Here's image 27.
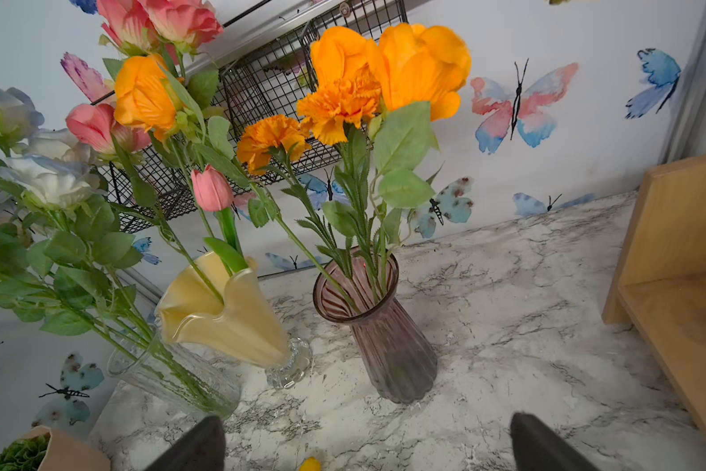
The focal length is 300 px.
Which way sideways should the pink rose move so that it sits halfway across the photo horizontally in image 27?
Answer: Right
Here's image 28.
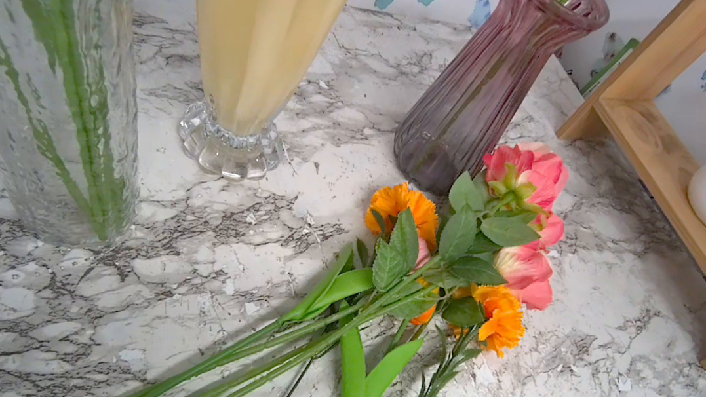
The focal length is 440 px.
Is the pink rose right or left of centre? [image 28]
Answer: Right
